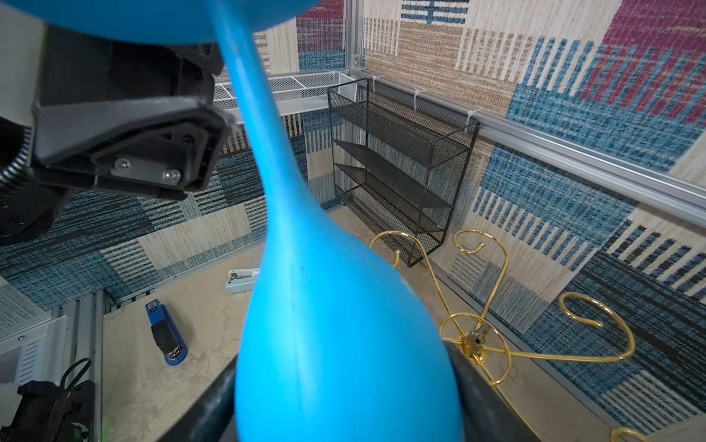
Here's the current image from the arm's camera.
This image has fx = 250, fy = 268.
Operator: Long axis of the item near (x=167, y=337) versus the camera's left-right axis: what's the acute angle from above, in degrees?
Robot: 45 degrees
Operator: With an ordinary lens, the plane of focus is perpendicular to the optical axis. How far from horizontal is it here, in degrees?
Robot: 50 degrees
